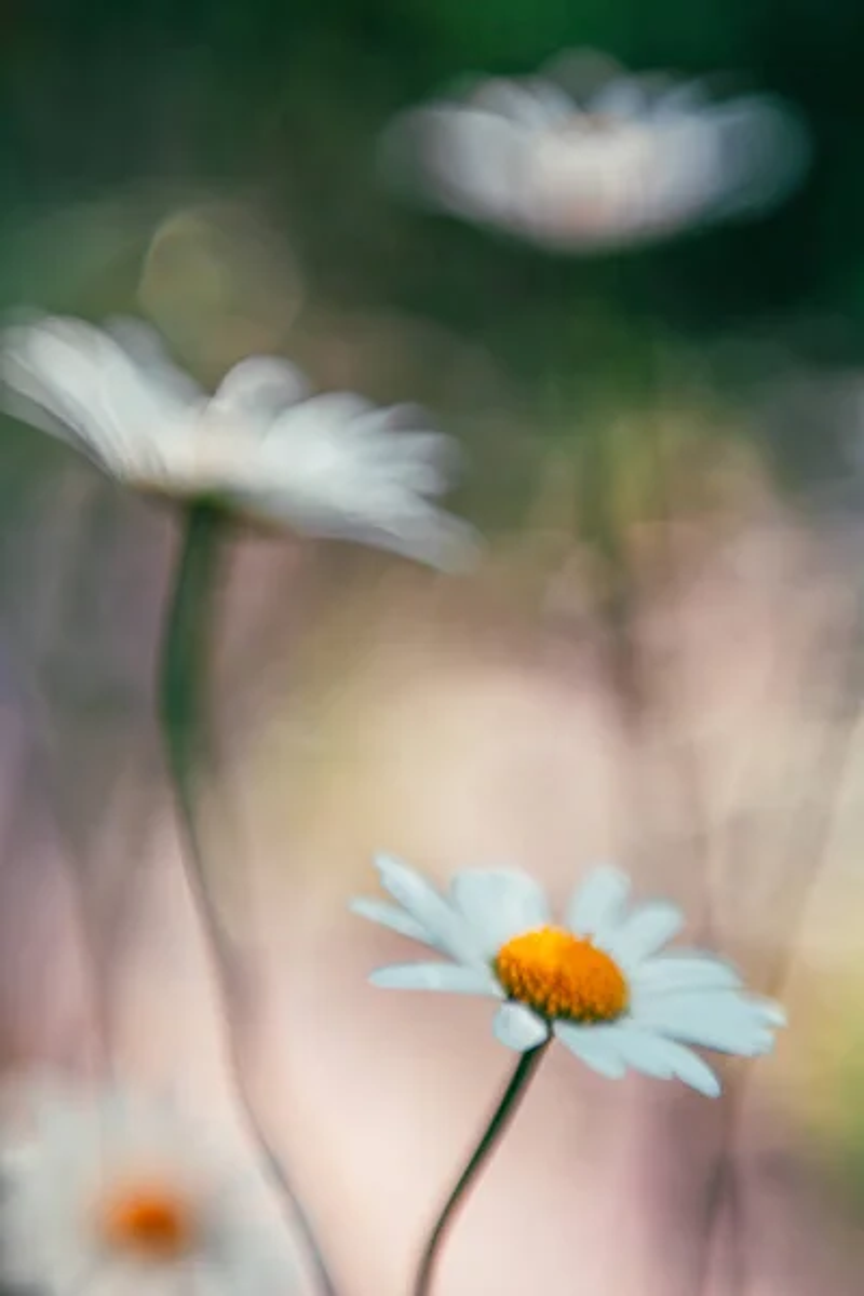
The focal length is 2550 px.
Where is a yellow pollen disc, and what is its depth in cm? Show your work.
Pixel: (562, 977)
Endpoints: (497, 953), (627, 999)
Apparent size = √((627 − 497)² + (999 − 953)²) = 138 px
Physical size ≈ 1.4 cm
Depth = focal length × physical size / apparent size = 2550 × 1.4 / 138 = 25.9 cm
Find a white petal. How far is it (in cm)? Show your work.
Pixel: (711, 1020)
Endpoints: (631, 1007), (778, 1024)
Apparent size = √((778 − 631)² + (1024 − 1007)²) = 148 px
Physical size ≈ 1.4 cm
Depth = focal length × physical size / apparent size = 2550 × 1.4 / 148 = 24.1 cm
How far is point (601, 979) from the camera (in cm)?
25.5
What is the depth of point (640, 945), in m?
0.27
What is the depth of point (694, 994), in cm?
25.5
